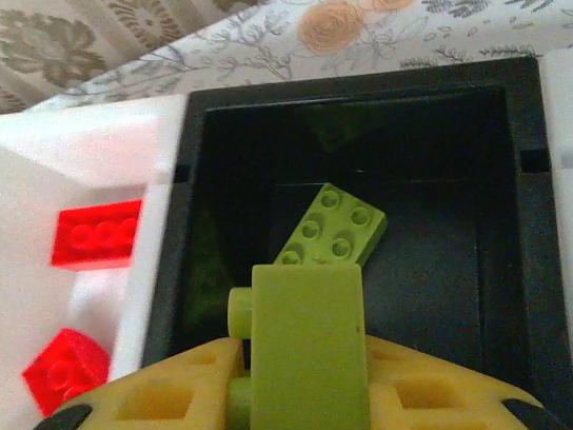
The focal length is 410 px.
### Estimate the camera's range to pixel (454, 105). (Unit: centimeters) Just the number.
13.3

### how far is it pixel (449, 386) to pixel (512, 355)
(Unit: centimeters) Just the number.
5.8

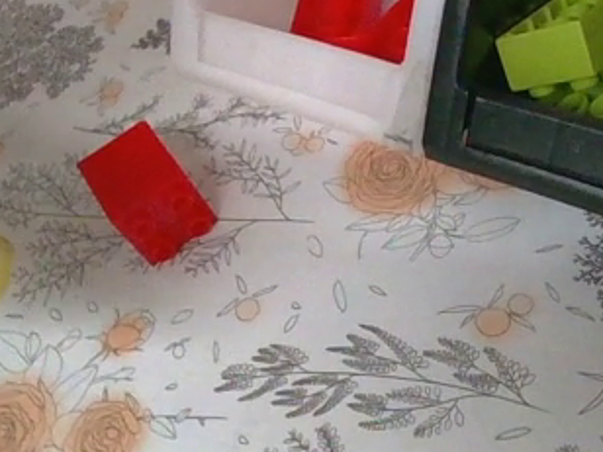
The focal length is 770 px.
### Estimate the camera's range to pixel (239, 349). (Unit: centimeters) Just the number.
27.6

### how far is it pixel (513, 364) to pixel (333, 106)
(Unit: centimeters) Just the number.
11.1

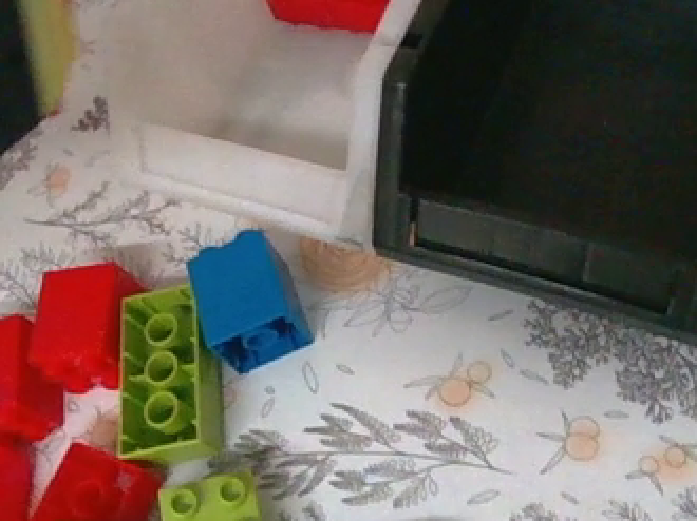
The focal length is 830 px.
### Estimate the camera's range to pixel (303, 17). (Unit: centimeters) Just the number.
39.0

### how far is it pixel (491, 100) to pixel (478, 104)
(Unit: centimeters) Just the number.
1.4

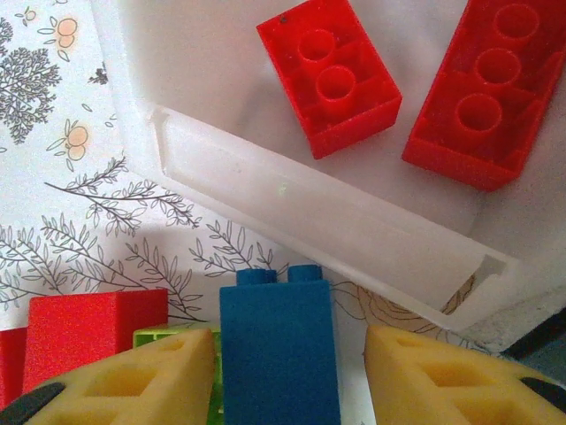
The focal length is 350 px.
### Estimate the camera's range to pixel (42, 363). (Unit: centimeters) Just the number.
10.4

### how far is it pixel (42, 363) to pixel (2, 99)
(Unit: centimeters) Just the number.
13.7

